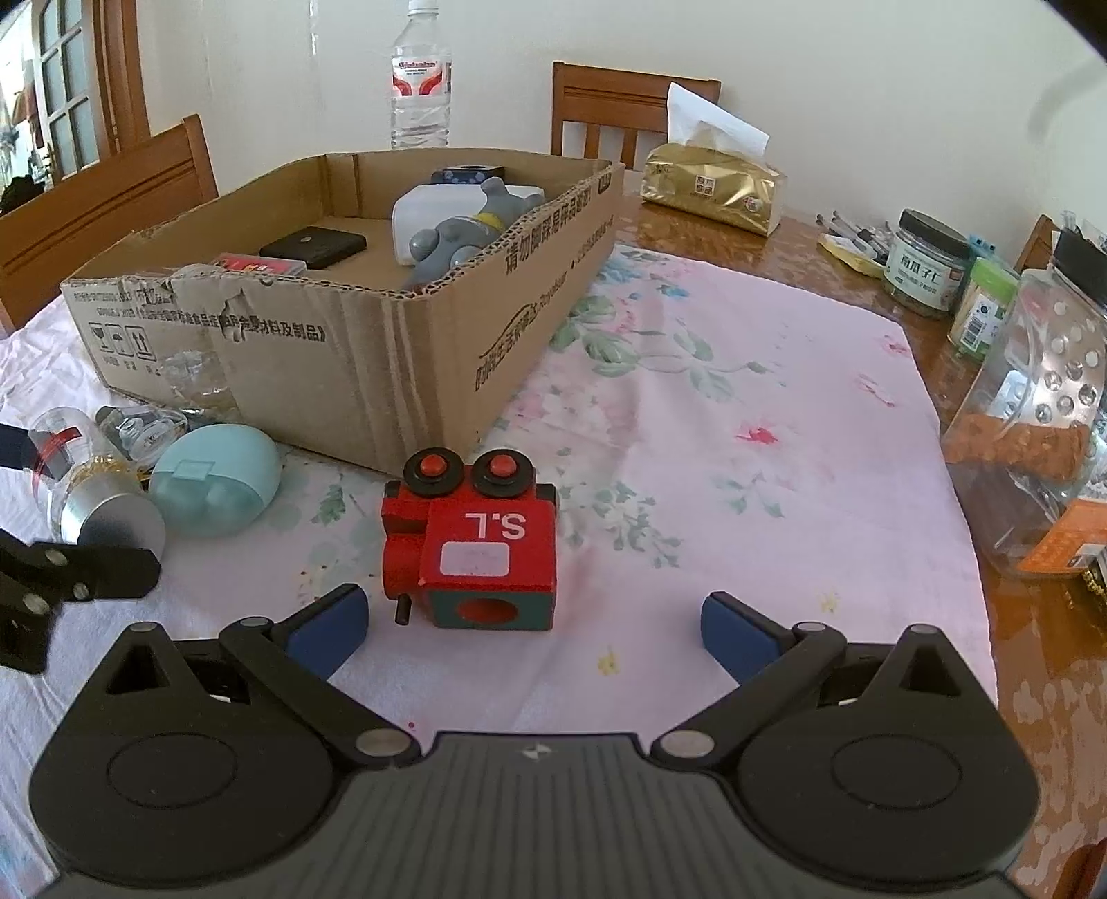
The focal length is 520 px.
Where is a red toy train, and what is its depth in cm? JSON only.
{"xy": [470, 544], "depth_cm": 13.4}
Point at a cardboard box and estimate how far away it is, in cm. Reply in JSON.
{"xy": [351, 366], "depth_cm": 14.5}
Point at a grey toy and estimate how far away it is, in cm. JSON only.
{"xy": [440, 247], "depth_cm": 21.1}
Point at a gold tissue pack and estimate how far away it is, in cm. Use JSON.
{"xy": [728, 189], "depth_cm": 39.2}
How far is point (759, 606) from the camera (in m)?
0.149
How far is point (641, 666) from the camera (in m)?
0.137
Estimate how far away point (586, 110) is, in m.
0.961
